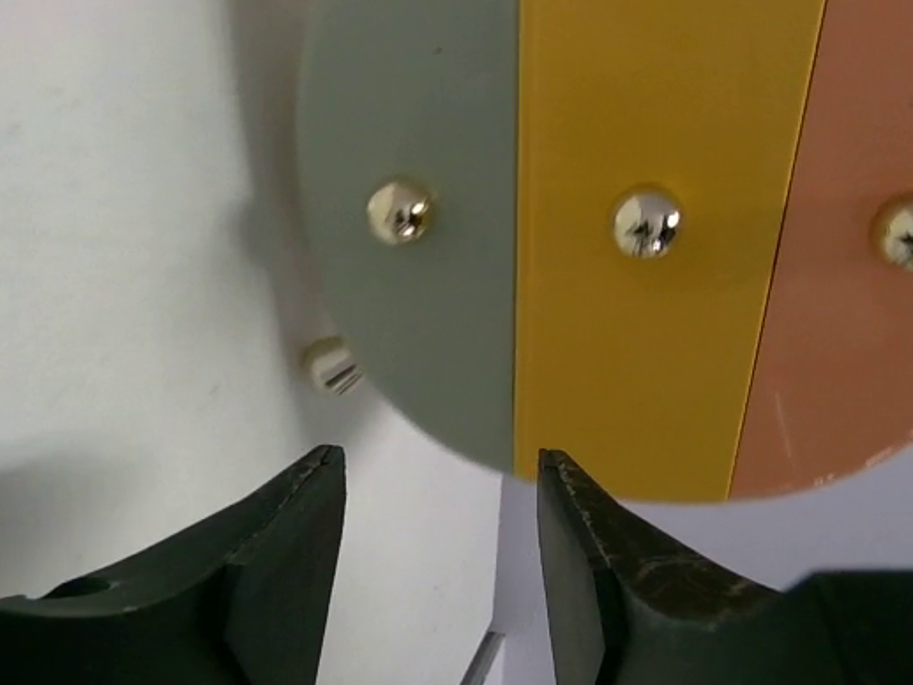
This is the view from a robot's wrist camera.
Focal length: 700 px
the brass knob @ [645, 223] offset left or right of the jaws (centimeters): right: 5.6
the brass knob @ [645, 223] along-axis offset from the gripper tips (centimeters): 7.6
